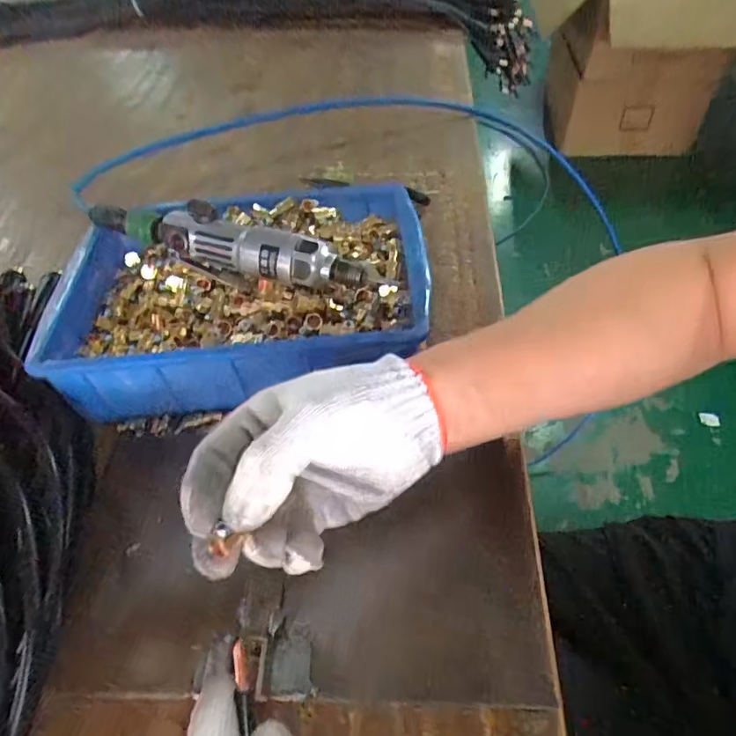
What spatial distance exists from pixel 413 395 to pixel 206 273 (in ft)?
0.807

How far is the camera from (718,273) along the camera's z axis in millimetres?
358

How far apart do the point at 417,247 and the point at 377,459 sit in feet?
0.679

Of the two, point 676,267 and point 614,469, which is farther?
point 614,469

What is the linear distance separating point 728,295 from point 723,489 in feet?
3.400

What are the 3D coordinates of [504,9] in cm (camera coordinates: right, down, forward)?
(28.2, -73.8, 107.7)

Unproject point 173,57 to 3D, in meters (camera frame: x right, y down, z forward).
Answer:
(-0.445, -0.711, 1.199)

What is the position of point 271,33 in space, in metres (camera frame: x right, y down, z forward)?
(-0.211, -0.731, 1.145)

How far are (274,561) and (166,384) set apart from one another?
19.7cm

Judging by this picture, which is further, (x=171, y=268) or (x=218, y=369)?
(x=171, y=268)

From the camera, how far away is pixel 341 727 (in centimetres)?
28.2

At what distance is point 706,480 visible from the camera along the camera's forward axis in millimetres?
1170

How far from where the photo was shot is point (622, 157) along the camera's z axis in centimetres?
216.9

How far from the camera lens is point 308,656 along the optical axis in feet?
0.965

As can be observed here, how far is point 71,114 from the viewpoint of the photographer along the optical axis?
137.6 centimetres

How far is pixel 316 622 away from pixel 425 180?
0.527m

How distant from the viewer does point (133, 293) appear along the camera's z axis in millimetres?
469

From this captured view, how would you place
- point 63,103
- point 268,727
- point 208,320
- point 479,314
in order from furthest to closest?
point 63,103 → point 479,314 → point 208,320 → point 268,727

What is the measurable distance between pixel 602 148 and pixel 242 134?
178.7cm

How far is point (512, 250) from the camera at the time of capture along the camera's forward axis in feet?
5.673

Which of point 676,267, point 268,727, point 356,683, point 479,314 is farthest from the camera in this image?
point 479,314

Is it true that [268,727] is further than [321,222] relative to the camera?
No

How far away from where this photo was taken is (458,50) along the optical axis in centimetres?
105.3
